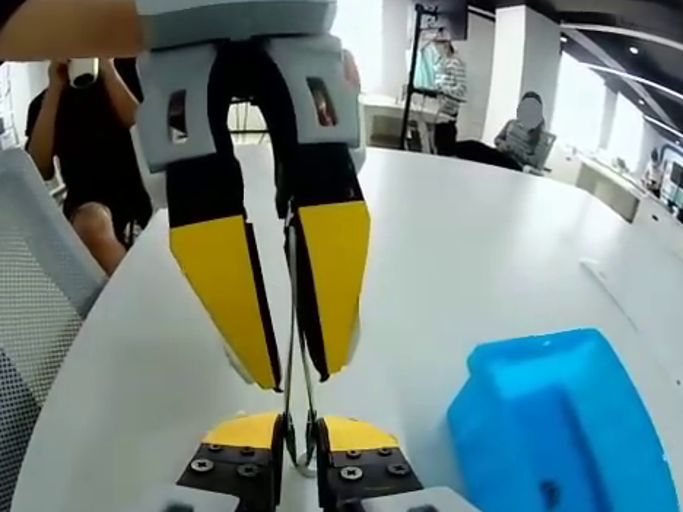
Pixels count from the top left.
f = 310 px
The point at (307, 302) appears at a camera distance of 0.083 metres.
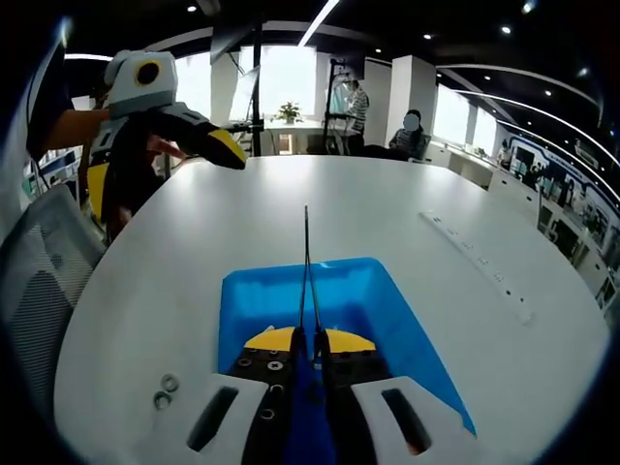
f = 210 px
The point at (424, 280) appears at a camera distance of 0.216 metres.
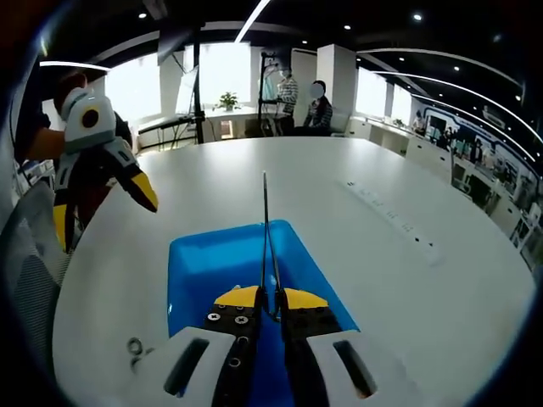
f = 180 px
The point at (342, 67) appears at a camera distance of 2.858 metres.
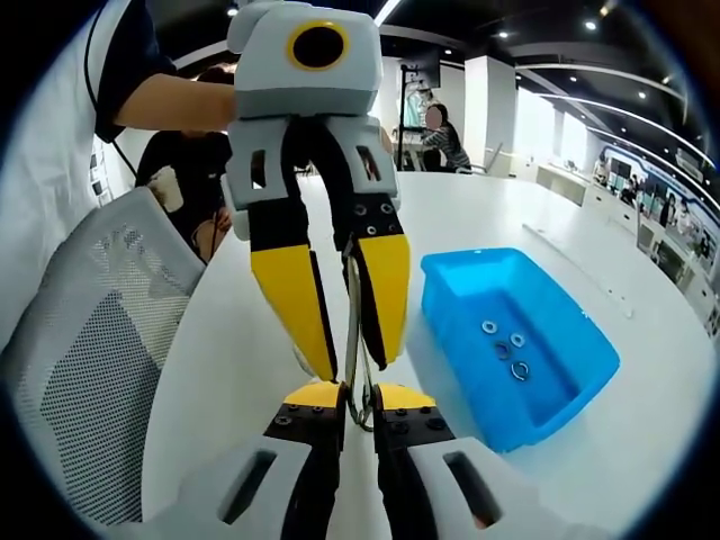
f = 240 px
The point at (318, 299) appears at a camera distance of 0.078 metres.
